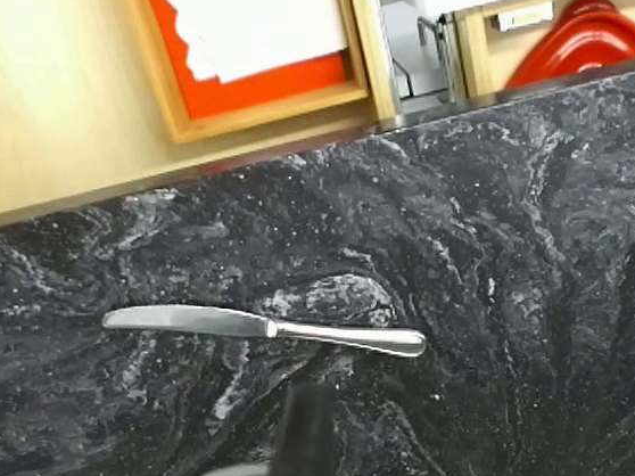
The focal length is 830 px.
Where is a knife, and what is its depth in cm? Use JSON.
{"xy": [151, 318], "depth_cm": 58.4}
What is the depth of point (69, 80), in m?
0.653
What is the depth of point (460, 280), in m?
0.610
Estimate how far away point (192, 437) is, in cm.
63.2
